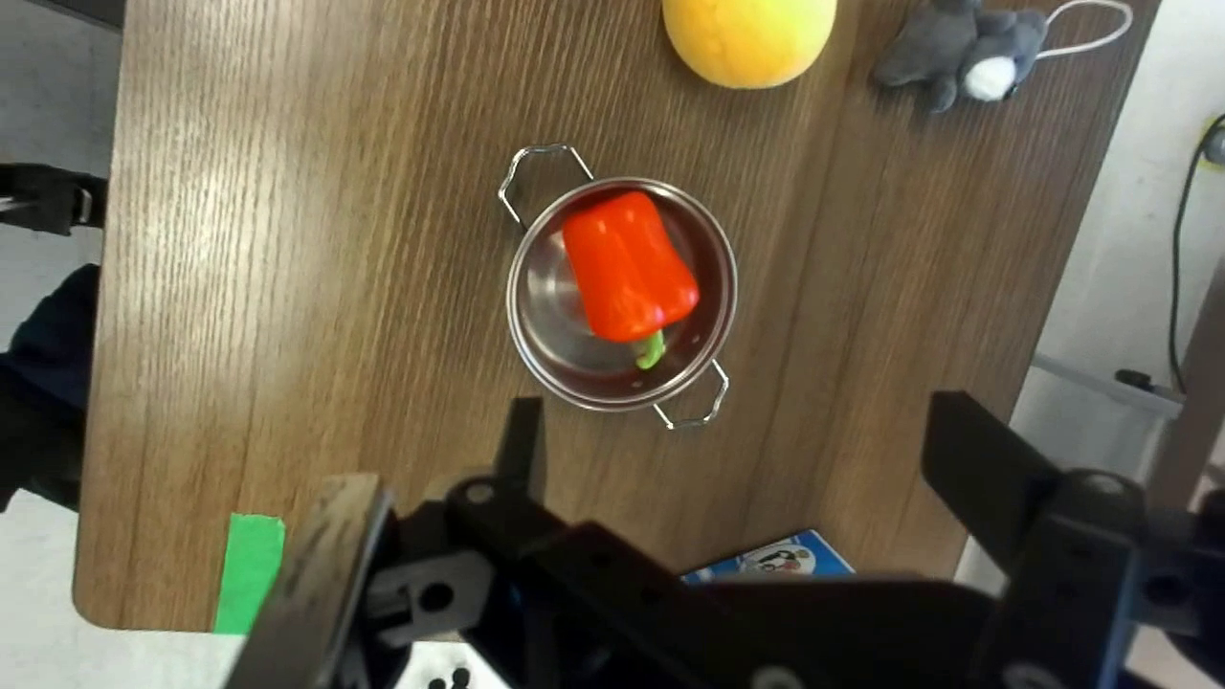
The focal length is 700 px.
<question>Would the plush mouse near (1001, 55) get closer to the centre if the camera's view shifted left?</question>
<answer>no</answer>
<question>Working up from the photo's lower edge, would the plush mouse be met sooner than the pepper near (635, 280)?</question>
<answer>no</answer>
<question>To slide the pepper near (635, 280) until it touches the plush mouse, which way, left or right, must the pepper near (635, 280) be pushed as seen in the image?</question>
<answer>right</answer>
